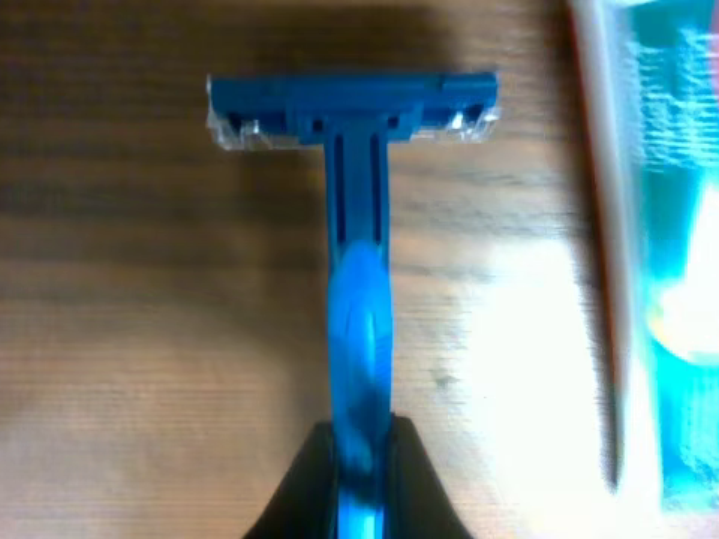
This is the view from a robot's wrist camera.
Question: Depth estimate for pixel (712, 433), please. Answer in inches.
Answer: 3.9 in

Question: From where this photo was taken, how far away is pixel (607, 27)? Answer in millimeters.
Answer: 64 mm

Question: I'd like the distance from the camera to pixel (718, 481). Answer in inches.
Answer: 4.3 in

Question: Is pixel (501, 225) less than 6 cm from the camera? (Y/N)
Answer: N

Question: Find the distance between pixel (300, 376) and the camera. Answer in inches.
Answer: 4.3 in

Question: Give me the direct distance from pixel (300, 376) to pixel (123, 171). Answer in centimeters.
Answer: 5.6 cm

